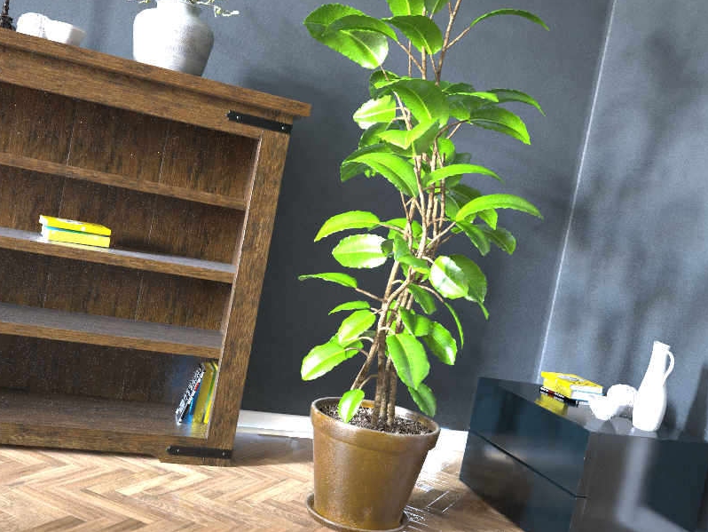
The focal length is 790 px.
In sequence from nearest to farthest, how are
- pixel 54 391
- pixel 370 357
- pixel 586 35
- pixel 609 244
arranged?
pixel 370 357 → pixel 54 391 → pixel 609 244 → pixel 586 35

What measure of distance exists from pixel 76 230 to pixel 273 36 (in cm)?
97

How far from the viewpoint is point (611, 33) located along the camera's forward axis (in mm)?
3271

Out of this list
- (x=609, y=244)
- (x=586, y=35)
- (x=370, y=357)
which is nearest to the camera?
(x=370, y=357)

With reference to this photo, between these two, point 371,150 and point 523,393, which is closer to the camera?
point 371,150

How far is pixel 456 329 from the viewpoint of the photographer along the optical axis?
321 centimetres

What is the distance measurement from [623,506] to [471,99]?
1.30 meters

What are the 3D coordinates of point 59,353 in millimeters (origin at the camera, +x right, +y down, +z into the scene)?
(-990, 293, 2666)

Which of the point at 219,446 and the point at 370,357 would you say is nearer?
the point at 370,357

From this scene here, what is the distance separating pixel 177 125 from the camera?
2715 mm

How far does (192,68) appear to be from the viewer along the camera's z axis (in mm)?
2429

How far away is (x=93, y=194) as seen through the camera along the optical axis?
2.65 m

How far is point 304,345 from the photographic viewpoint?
300cm

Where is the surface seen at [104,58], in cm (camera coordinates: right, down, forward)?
(-70, -58, 222)

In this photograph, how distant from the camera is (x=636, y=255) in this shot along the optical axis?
2.90 metres

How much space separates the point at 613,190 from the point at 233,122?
1558mm

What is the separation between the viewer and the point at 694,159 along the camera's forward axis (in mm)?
2708

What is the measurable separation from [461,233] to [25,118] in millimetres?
1645

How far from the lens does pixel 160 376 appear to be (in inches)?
110

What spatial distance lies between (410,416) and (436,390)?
829 mm

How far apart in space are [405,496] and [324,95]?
149 centimetres

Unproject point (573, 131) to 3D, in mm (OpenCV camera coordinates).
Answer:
(921, -565, 3290)
